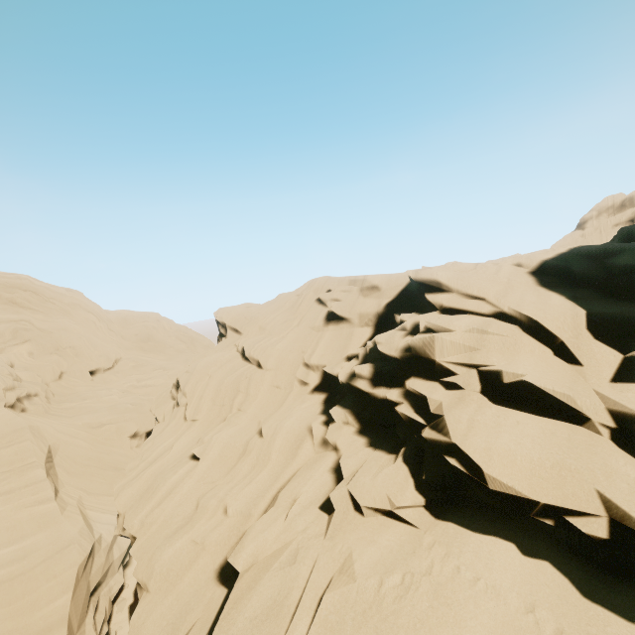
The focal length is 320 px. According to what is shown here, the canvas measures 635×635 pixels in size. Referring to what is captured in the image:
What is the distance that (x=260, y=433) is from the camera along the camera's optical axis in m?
8.43

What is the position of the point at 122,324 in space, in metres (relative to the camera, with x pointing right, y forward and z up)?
(-26.25, 42.75, -1.00)

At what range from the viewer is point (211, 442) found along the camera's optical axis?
869 cm

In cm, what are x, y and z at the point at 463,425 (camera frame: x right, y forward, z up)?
(194, 421, -143)

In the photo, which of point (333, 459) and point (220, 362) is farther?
point (220, 362)

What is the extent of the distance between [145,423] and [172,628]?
26656 mm

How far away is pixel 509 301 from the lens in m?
5.65

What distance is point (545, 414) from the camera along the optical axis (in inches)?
172

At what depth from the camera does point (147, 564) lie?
238 inches

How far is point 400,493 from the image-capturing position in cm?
452

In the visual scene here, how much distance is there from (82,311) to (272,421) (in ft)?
126

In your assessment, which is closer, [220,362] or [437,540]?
[437,540]

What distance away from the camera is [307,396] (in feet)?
30.2

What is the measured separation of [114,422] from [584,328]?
102 ft

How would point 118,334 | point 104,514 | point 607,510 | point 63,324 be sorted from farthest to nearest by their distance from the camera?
point 118,334 → point 63,324 → point 104,514 → point 607,510

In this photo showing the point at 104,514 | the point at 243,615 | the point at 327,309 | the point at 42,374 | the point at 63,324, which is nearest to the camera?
the point at 243,615

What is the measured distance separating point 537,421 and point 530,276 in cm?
360

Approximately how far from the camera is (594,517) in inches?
123

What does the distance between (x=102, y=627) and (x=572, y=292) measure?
967 inches

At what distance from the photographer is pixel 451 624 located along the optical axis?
3107mm

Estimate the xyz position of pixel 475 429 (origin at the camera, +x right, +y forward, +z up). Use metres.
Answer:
(2.06, 4.12, -1.45)

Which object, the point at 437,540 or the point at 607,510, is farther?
the point at 437,540

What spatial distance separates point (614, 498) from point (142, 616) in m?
7.06
